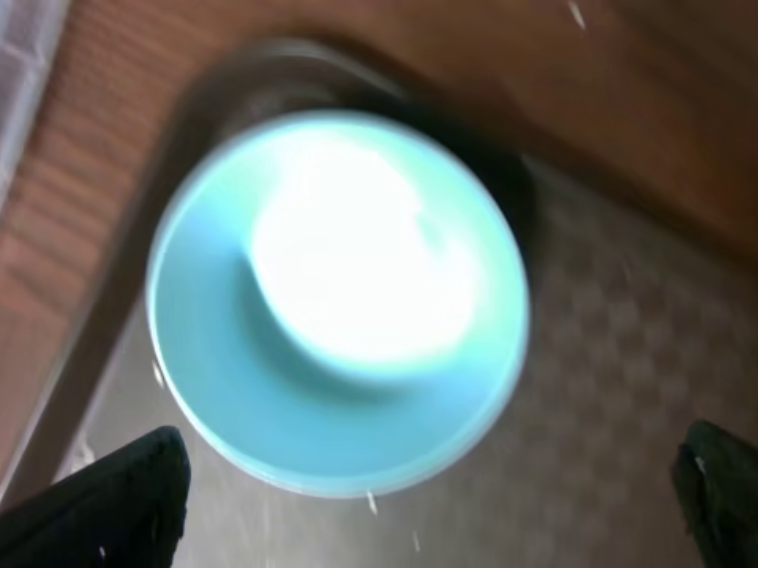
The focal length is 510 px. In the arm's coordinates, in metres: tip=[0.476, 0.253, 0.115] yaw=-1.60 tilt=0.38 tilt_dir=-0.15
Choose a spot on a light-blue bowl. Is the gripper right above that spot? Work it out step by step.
Light-blue bowl: at (341, 417)
Where the gripper would land: (411, 352)
Offset right in the picture ≈ -0.027 m
Offset up in the picture ≈ -0.024 m
Picture right, in the arm's axes = (cos(yaw), sin(yaw)) = (cos(-1.60), sin(-1.60)) = (-0.029, -1.000)
Picture up, in the arm's axes = (-sin(yaw), cos(yaw)) = (1.000, -0.029)
Move = offset right * picture right + offset up * picture up = -0.027 * (-0.029, -1.000) + (-0.024) * (1.000, -0.029) = (-0.023, 0.028) m
New position = tip + move = (0.476, 0.253) + (-0.023, 0.028) = (0.453, 0.281) m
Length of the move = sqrt((-0.023)^2 + 0.028^2) = 0.036 m
Lined up (within 0.02 m)? 0.036 >= 0.02, so no
